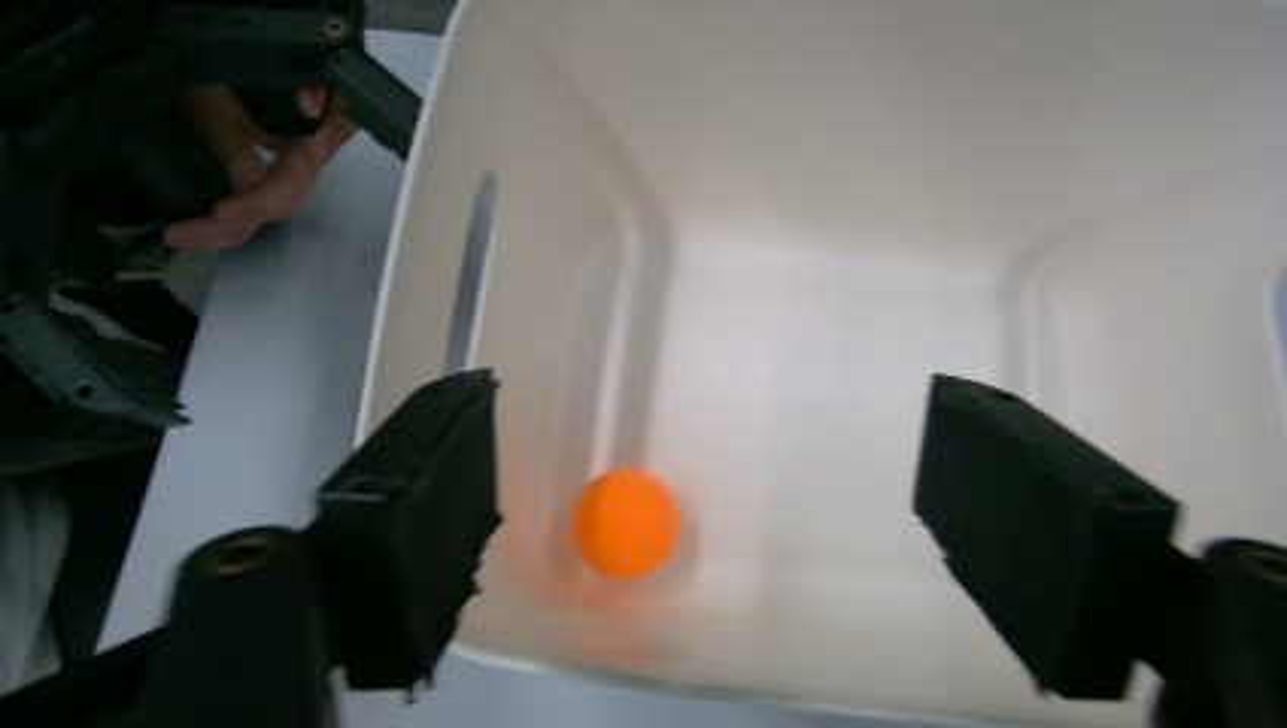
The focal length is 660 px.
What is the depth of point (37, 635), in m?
0.353
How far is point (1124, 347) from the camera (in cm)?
26.6
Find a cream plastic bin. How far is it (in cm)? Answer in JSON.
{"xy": [766, 204], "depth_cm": 28.9}
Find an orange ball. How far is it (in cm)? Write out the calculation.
Location: (623, 514)
Edges: (626, 471), (626, 577)
Apparent size = 577 - 471 = 106 px
Physical size: about 3.9 cm
Distance from the camera = focal length * physical size / apparent size = 660 * 3.9 / 106 = 24.3 cm
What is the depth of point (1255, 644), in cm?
5.4
